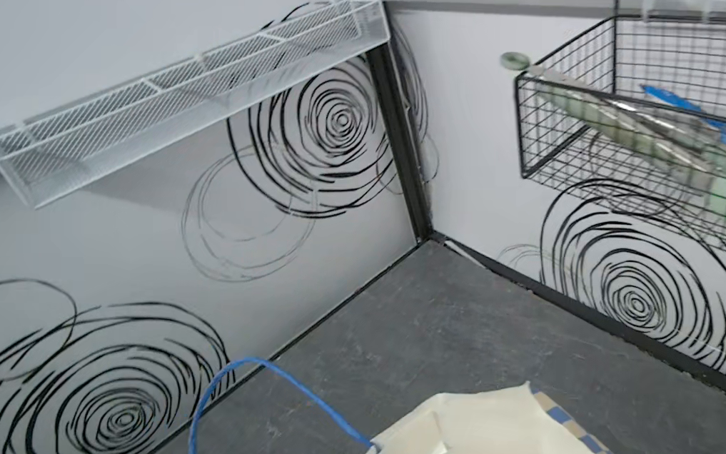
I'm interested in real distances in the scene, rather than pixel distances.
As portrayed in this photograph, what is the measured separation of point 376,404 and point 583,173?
397mm

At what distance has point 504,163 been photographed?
2.334ft

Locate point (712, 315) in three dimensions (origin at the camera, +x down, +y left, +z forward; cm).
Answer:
(10.2, -42.3, 51.1)

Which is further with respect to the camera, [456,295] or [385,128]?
[385,128]

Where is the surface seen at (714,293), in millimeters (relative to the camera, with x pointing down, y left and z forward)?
(74, -416, 498)

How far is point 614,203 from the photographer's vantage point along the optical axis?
0.570m

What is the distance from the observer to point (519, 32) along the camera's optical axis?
22.32 inches

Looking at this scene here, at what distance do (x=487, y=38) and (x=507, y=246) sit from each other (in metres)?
0.324

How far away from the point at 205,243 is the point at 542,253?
0.497 m

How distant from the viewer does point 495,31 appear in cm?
59.7

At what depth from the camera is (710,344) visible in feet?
1.729

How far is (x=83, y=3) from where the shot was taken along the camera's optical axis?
0.591 meters

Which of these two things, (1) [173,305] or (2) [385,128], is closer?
(1) [173,305]

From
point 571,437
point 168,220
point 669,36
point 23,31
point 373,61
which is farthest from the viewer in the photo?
point 373,61

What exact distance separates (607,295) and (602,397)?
15.5 centimetres

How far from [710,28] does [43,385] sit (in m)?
0.824

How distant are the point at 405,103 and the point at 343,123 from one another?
11.2 cm

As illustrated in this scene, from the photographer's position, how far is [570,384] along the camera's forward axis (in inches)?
22.30

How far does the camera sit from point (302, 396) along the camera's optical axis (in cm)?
70.1

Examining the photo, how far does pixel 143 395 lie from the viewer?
29.81 inches

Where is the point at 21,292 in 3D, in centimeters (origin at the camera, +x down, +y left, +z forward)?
(7.0, 38.1, 64.4)

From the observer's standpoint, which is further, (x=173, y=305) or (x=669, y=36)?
(x=173, y=305)

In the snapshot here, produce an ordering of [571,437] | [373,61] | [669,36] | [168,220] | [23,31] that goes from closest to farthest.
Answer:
[571,437], [669,36], [23,31], [168,220], [373,61]
